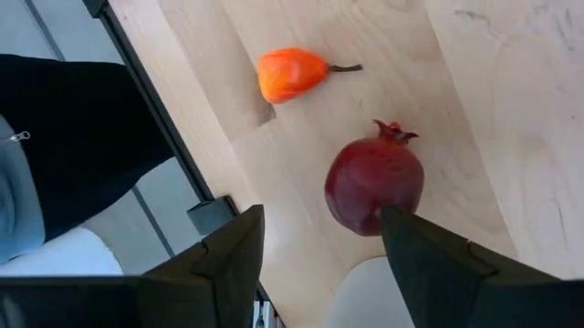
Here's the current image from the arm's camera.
[request] Left or right: which way must the jaws travel to line up with the orange fruit at [285, 74]? Reply in plain English.
[reply] It's left for the orange fruit at [285, 74].
[request] In the wrist camera image, what side-to-side and up-down translation aligns the tool tip with the dark red pomegranate at [374, 183] (centimetres)? Reply in plain English.
[reply] 2.3 cm right and 0.6 cm up, then it's aligned.
[request] Give the along-axis distance from the fingertip plane to the orange fruit at [285, 74]. Give it in centimetres. Reply in plain English.
[reply] 4.8 cm from the fingertips.
[request] Should the arm shift up or down, in the image from its camera, to be aimed at the orange fruit at [285, 74]? Reply in plain English.
[reply] The gripper should go up.
